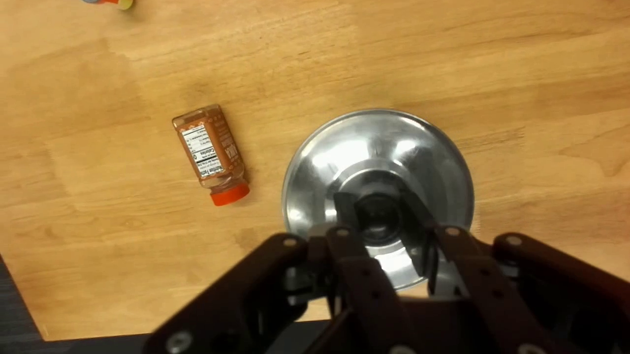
the spice jar est. width ... 5.3cm
the spice jar maximum length ... 10.6cm
the dark knob or the spice jar in front ... the dark knob
